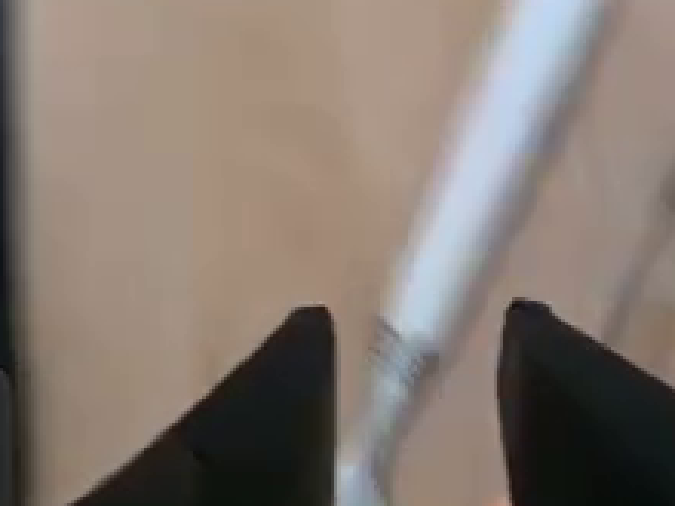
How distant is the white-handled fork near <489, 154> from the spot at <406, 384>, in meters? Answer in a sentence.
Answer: The 3D distance between the spot at <406, 384> and the white-handled fork near <489, 154> comes to 0.050 meters.
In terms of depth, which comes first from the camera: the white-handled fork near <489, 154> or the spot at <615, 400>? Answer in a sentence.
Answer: Measured from the camera, the closer of the white-handled fork near <489, 154> and the spot at <615, 400> is the spot at <615, 400>.
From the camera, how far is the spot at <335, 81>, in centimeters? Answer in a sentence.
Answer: Measured from the camera, the spot at <335, 81> is 22.9 centimeters away.
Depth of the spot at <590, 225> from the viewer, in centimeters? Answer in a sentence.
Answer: The distance from the camera to the spot at <590, 225> is 19.5 centimeters.
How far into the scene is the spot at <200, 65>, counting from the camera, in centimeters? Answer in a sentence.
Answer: Seen from the camera, the spot at <200, 65> lies at a depth of 24.9 centimeters.
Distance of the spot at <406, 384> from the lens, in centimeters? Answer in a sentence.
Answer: The spot at <406, 384> is at a depth of 20.9 centimeters.
